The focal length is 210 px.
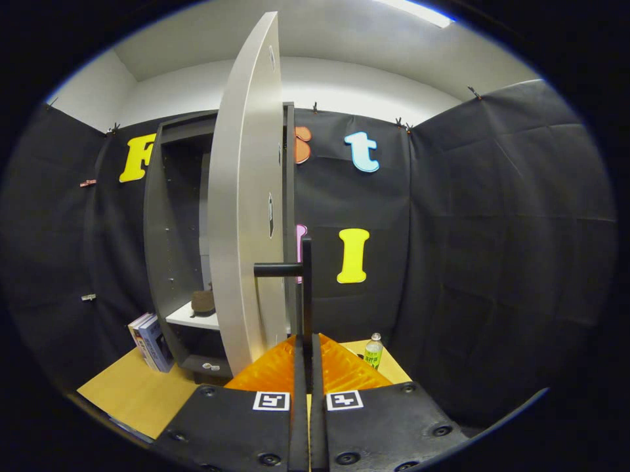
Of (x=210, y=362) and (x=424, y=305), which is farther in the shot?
(x=424, y=305)

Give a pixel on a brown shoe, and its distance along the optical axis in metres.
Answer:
(203, 301), 0.485 metres

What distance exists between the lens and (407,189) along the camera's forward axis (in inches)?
41.62

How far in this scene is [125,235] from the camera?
74.4 centimetres

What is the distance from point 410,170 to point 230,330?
1.216m

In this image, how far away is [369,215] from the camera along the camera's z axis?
1.021 m

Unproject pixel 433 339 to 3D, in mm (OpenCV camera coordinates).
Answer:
(602, 585, 842)

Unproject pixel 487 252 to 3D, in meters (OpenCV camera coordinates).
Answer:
(0.667, 0.064, 0.634)

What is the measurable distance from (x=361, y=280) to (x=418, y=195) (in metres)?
0.592

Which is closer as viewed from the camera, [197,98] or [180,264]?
[180,264]

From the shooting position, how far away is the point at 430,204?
0.940m

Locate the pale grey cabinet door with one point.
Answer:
(241, 210)

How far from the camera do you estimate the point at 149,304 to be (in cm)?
77.4

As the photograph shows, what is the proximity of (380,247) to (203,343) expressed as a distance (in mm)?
931

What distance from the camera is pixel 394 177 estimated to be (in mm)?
1039

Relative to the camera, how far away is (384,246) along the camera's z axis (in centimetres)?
104.6

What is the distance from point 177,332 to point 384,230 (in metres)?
1.009

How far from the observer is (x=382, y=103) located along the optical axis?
40.54 inches

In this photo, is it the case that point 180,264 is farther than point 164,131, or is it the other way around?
point 180,264
